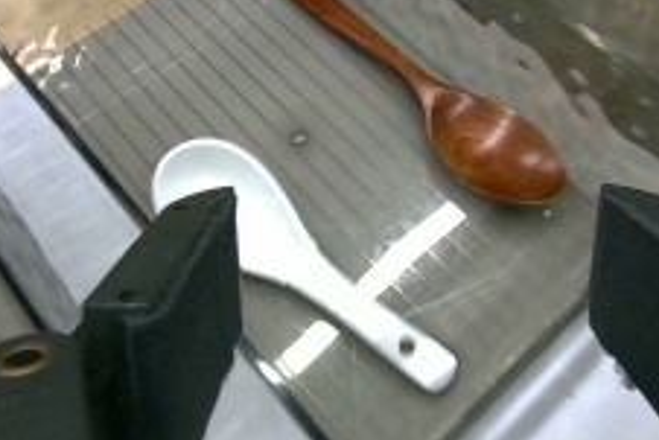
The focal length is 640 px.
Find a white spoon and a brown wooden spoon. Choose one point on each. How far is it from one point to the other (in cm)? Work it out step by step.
White spoon: at (205, 164), depth: about 24.5 cm
Brown wooden spoon: at (497, 152), depth: about 25.8 cm
Difference across the image: about 11.5 cm
Depth difference = 25.8 - 24.5 = 1.3 cm
Straight-line distance = sqrt(difference across the image^2 + depth difference^2) = sqrt(11.5^2 + 1.3^2) = 11.6 cm
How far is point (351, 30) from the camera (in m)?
0.301
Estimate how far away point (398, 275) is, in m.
0.251
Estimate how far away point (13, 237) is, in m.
0.218
